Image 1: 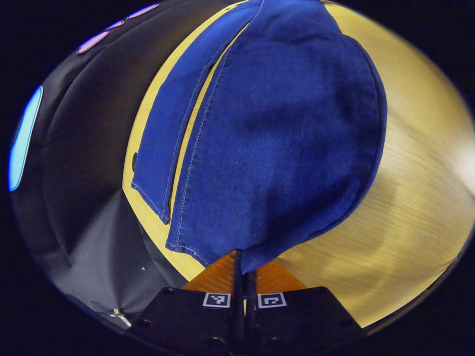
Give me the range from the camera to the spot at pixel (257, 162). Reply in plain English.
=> The camera's distance to the spot at pixel (257, 162) comes out to 0.125 m.
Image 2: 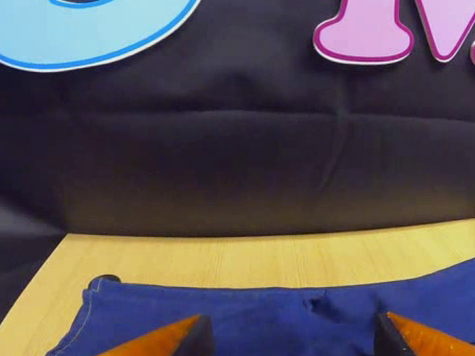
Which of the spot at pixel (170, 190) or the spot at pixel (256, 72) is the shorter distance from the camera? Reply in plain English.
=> Checking the spot at pixel (170, 190) against the spot at pixel (256, 72), the one with less depth is the spot at pixel (256, 72).
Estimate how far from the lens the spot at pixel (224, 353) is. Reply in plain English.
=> The spot at pixel (224, 353) is at a depth of 0.350 m.
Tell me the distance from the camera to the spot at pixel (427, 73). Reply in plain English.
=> The distance between the lens and the spot at pixel (427, 73) is 0.333 m.
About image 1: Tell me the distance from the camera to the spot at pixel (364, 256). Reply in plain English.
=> The range from the camera to the spot at pixel (364, 256) is 0.074 m.
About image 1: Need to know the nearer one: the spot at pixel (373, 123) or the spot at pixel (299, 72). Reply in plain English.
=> When the spot at pixel (373, 123) and the spot at pixel (299, 72) are compared by distance to the camera, the closer is the spot at pixel (373, 123).
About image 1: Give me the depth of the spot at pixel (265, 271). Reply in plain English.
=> The camera sees the spot at pixel (265, 271) at a depth of 0.086 m.
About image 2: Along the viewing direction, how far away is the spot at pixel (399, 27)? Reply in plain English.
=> The image puts the spot at pixel (399, 27) at a depth of 0.301 m.
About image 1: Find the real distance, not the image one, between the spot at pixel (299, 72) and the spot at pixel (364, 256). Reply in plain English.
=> From the spot at pixel (299, 72) to the spot at pixel (364, 256) it is 0.175 m.
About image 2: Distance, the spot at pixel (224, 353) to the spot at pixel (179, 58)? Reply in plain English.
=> The distance of the spot at pixel (224, 353) from the spot at pixel (179, 58) is about 0.385 m.
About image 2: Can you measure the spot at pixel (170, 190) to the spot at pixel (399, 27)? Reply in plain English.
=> Taking depth into account, the spot at pixel (170, 190) and the spot at pixel (399, 27) are 0.383 m apart.
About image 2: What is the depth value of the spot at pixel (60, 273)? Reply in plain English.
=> The spot at pixel (60, 273) sits 0.507 m from the camera.
